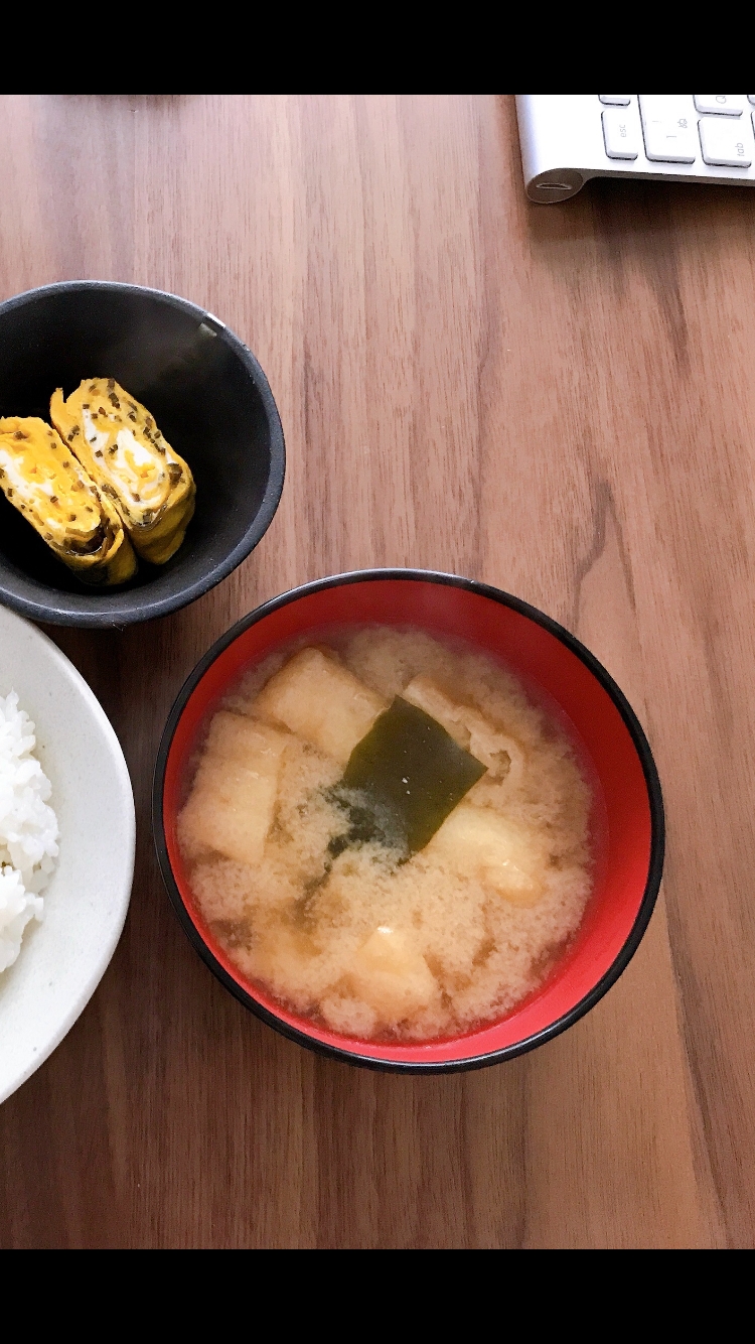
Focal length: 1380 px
### What's the distance from my viewpoint to the wakame seaweed piece located at (406,777)?
A) 33.7 cm
B) 16.8 cm
C) 47.7 cm
D) 23.8 cm
A

### Can you tell whether the black rim of soup bowl located at (631,730) is broader than 8 cm?
A) No
B) Yes
B

### I need the length of the rolled omelette slice located at (128,462).
A) 2.0 cm
B) 4.4 cm
C) 9.4 cm
B

### Could you tell me the width of the red lacquer soup bowl located at (545,683)?
A) 3.1 cm
B) 12.0 cm
C) 6.1 cm
D) 1.5 cm
B

### camera to the black rim of soup bowl located at (631,730) distance pls
A) 31.9 cm
B) 21.0 cm
C) 13.8 cm
A

### Can you estimate how wide the wakame seaweed piece located at (406,777) actually is?
A) 4.5 cm
B) 2.9 cm
B

### Let me know the depth of the red lacquer soup bowl located at (545,683).
A) 23.7 cm
B) 34.3 cm
B

